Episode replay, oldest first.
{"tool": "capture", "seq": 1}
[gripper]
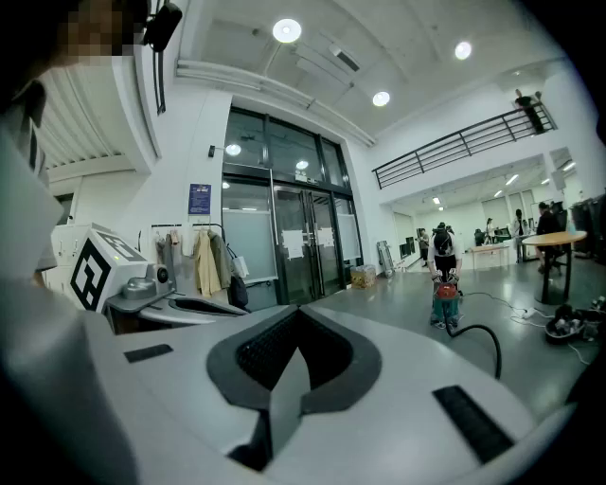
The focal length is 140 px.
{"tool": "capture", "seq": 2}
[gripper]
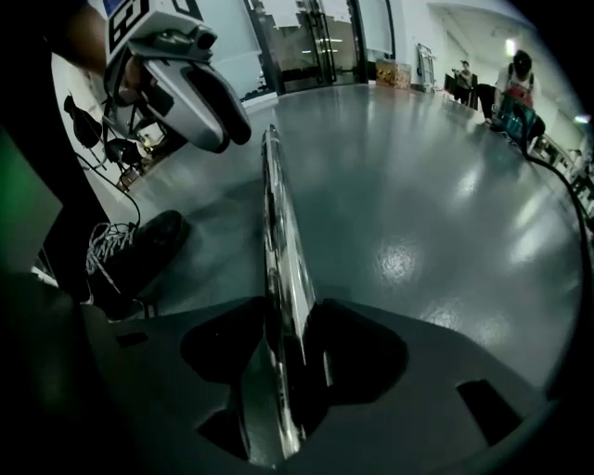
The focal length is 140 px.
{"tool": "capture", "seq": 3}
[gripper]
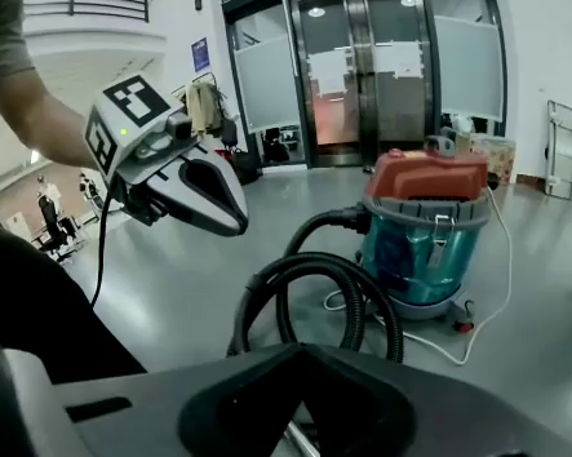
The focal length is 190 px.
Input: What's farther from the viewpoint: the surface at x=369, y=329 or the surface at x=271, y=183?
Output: My answer is the surface at x=271, y=183.
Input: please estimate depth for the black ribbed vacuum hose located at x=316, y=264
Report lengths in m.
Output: The black ribbed vacuum hose located at x=316, y=264 sits about 0.48 metres away.
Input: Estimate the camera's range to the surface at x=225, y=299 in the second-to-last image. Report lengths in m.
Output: Roughly 0.14 metres.
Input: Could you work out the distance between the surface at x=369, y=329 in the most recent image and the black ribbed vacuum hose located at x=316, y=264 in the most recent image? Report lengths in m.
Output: Close to 0.26 metres.
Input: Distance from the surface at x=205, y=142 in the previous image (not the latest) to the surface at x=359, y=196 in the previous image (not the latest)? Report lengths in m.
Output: 0.18 metres or so.
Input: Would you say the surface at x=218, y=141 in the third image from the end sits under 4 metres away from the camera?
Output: yes
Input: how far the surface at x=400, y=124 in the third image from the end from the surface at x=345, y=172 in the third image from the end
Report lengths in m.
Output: They're about 2.89 metres apart.
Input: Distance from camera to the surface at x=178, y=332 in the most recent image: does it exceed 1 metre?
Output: no
